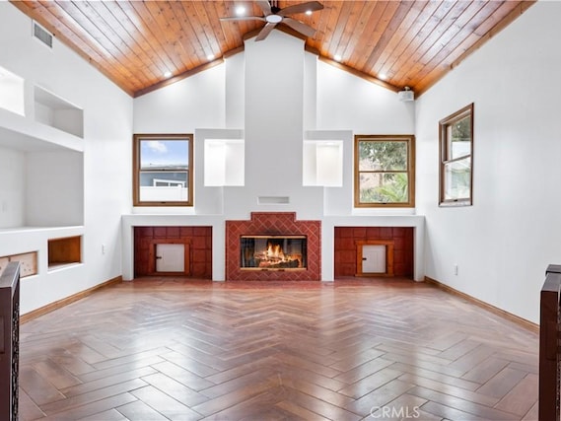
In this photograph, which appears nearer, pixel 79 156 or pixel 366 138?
pixel 79 156

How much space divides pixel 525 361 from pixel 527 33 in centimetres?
272

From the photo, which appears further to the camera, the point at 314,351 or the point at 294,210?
the point at 294,210

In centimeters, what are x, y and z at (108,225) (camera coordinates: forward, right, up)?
(511, -233, -20)

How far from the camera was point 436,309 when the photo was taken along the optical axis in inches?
155

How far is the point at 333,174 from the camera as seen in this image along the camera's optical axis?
6214 mm

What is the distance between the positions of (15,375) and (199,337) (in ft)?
6.18

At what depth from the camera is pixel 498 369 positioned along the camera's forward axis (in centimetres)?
239

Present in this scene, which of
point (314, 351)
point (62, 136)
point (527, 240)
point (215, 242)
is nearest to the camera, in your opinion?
point (314, 351)

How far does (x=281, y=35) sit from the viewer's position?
18.9 ft

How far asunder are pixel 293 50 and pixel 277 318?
4116mm

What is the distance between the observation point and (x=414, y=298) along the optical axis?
14.7 ft

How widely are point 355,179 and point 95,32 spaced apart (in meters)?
4.13

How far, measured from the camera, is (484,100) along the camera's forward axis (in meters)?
4.00

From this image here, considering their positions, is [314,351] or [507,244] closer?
[314,351]

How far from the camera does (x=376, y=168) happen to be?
6.22 m

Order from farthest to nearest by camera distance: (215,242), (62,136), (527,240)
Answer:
(215,242)
(62,136)
(527,240)

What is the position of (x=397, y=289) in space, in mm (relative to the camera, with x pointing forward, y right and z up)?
(5019, 1552, -1044)

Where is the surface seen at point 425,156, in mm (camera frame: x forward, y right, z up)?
(5651, 2157, 808)

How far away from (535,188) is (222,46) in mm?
4590

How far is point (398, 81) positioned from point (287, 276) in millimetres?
3484

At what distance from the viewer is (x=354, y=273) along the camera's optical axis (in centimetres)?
609

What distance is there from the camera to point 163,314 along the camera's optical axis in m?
3.67
